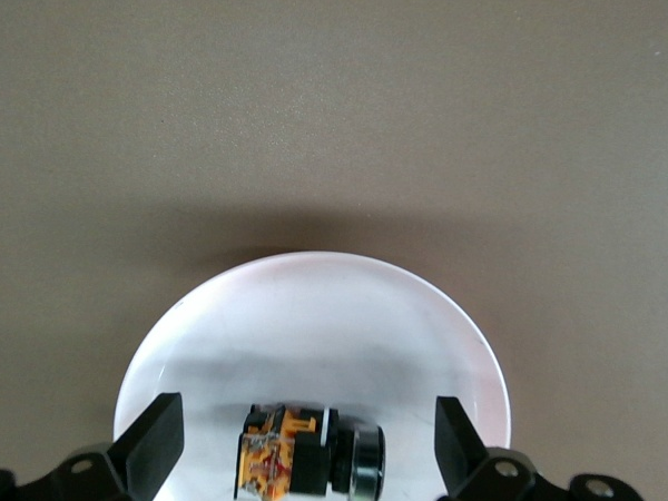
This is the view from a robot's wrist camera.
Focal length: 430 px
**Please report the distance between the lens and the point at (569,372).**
Roughly 22.1 centimeters.

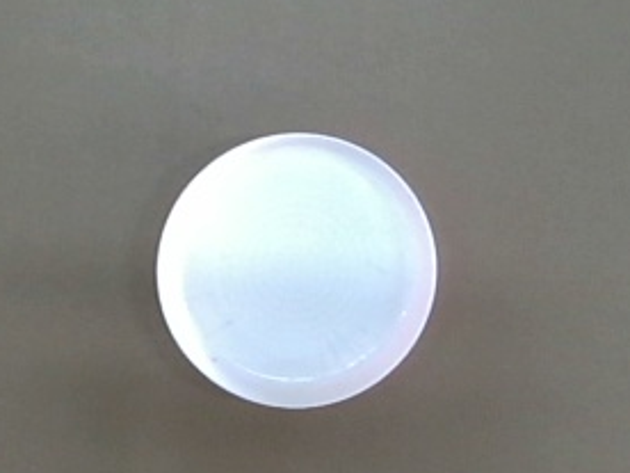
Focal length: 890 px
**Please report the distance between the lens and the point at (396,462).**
Roughly 63.1 centimeters.

